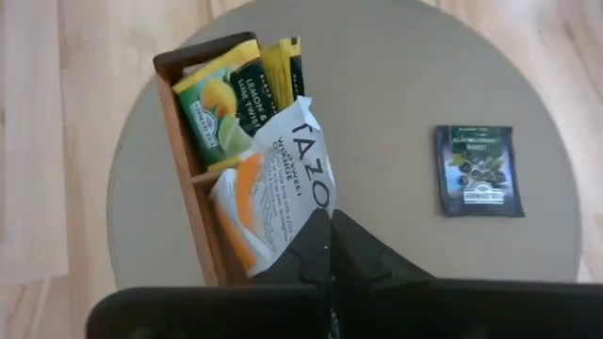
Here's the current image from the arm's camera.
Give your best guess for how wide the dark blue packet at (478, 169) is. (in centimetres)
6.7 cm
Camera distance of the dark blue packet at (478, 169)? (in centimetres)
24.8 cm
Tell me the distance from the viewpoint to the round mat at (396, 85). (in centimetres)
26.5 cm
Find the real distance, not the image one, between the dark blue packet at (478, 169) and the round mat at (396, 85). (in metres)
0.098 m
